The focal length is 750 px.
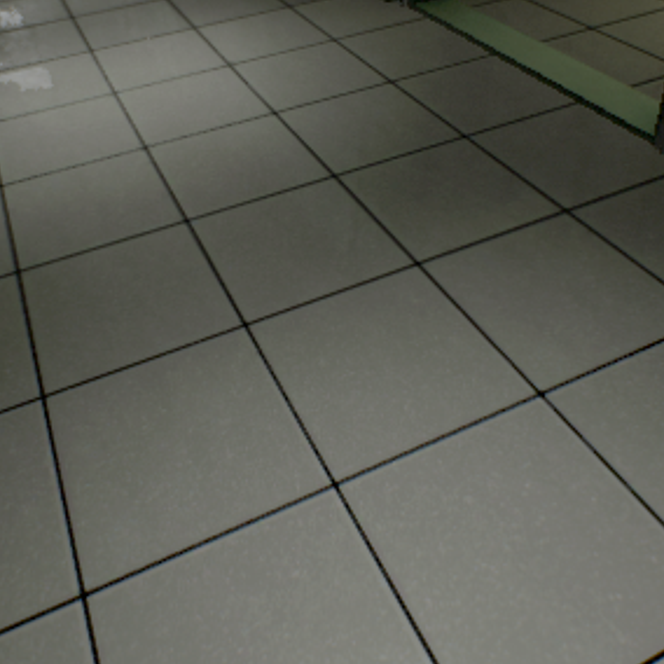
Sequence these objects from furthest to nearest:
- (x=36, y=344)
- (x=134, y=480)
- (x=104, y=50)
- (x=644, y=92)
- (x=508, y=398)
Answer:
(x=104, y=50) > (x=644, y=92) > (x=36, y=344) > (x=508, y=398) > (x=134, y=480)

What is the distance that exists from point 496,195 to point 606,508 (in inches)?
40.7

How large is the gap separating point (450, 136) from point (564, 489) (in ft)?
4.45

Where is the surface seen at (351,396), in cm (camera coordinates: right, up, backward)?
(4, -13, -174)

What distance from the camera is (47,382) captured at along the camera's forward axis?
179 centimetres

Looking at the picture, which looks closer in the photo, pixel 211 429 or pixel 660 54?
pixel 211 429

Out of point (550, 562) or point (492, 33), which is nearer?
point (550, 562)

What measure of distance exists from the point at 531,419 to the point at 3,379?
121 centimetres

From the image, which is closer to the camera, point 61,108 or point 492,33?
point 61,108

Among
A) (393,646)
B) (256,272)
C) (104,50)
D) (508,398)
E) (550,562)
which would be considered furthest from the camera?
(104,50)

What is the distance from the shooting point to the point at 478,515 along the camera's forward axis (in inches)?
60.3

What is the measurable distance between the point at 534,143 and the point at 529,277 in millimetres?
690

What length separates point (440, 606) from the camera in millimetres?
1415

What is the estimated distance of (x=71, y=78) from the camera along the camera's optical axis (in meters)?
2.99

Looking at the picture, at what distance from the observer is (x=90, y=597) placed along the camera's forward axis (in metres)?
1.43

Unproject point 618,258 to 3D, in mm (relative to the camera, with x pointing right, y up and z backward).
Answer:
(757, 212, -2042)

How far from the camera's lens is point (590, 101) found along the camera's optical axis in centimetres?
260

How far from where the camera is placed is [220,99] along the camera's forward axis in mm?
2789

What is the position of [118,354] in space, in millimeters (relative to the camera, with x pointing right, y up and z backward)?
(-525, -43, -1847)

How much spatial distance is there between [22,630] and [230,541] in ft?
1.25

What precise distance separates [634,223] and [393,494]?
112 cm

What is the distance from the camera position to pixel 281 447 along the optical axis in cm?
165

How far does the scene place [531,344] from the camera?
183 centimetres
